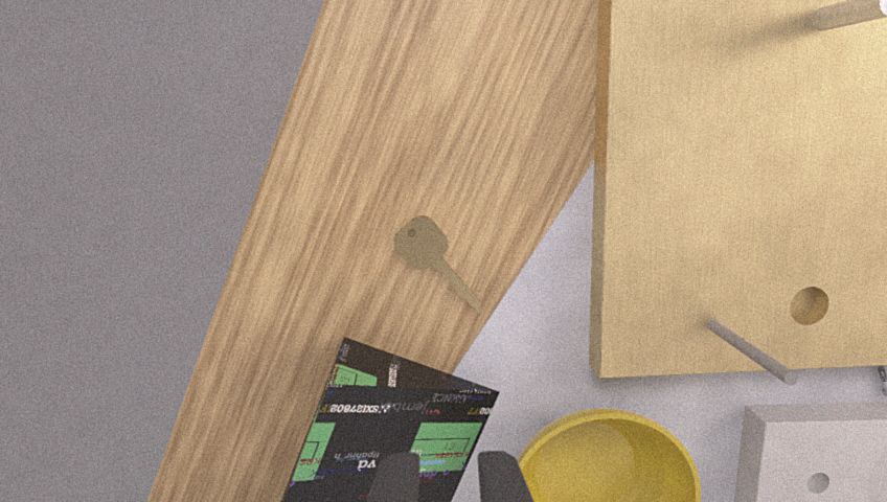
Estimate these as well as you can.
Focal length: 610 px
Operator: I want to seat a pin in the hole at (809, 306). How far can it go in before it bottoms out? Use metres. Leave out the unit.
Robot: 0.009
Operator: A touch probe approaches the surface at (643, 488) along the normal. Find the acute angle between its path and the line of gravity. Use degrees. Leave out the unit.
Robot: 48
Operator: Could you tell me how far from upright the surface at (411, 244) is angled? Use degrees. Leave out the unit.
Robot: 90
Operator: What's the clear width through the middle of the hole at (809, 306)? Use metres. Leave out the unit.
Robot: 0.019
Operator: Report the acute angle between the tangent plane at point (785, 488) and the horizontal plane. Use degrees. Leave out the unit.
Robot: 0
